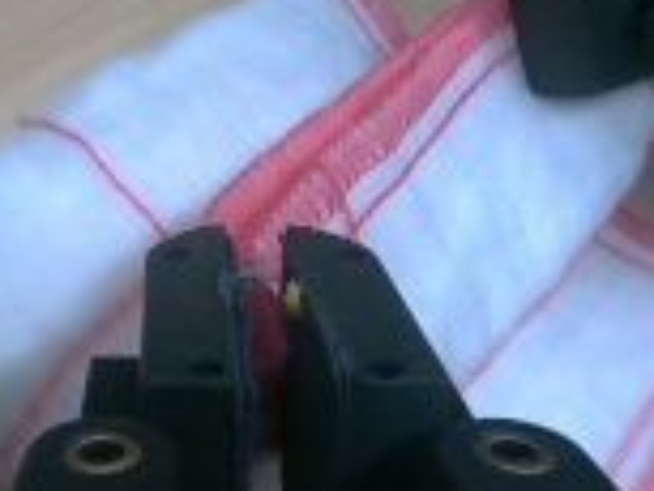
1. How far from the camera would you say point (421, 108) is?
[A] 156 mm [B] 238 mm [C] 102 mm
[A] 156 mm
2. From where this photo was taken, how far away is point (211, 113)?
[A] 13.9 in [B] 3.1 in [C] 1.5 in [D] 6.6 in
[D] 6.6 in
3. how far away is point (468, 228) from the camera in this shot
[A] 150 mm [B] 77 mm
[A] 150 mm
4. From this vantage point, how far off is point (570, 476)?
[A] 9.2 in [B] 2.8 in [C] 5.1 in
[B] 2.8 in
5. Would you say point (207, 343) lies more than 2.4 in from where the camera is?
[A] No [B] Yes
[B] Yes
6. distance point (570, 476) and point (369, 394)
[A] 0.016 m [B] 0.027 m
[A] 0.016 m
